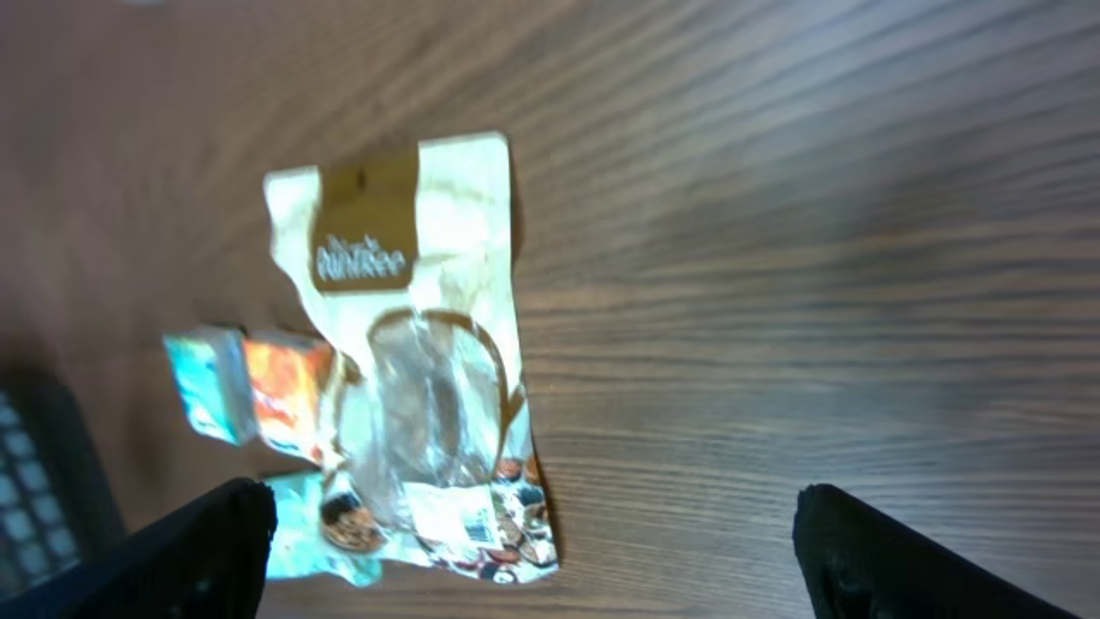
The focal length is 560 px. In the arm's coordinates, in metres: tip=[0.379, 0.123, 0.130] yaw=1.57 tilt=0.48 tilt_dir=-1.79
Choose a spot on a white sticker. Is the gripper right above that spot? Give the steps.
White sticker: at (452, 509)
Where the gripper would land: (714, 292)
Offset right in the image ≈ -0.112 m
Offset up in the image ≈ -0.124 m
Image right, in the arm's axes = (cos(yaw), sin(yaw)) = (cos(1.57), sin(1.57)) = (0.001, 1.000)
Image up, in the arm's axes = (-sin(yaw), cos(yaw)) = (-1.000, 0.001)
Move = offset right × image right + offset up × image up = -0.112 × (0.001, 1.000) + (-0.124) × (-1.000, 0.001) = (0.124, -0.112) m
Target = tip + move = (0.379, 0.123) + (0.124, -0.112) = (0.503, 0.011) m
Distance to move = √(0.124² + (-0.112)²) = 0.167 m
Lined up (within 0.02 m)? 0.167 ≥ 0.02, so no
